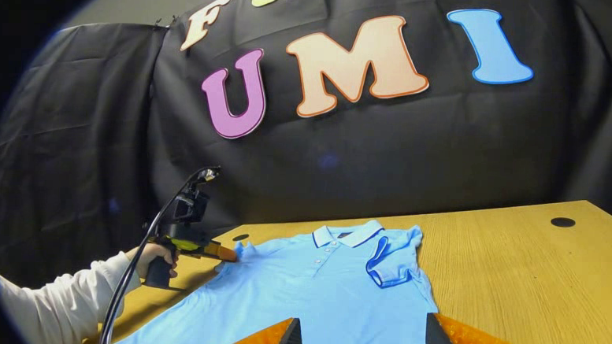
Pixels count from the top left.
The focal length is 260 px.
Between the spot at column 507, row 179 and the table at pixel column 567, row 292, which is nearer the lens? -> table at pixel column 567, row 292
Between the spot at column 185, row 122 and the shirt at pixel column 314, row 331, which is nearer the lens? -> shirt at pixel column 314, row 331
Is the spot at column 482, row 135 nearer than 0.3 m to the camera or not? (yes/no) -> No
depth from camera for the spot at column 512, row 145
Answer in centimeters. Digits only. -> 45.0
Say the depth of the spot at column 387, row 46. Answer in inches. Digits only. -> 22.2
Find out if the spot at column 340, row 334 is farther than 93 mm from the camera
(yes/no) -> Yes
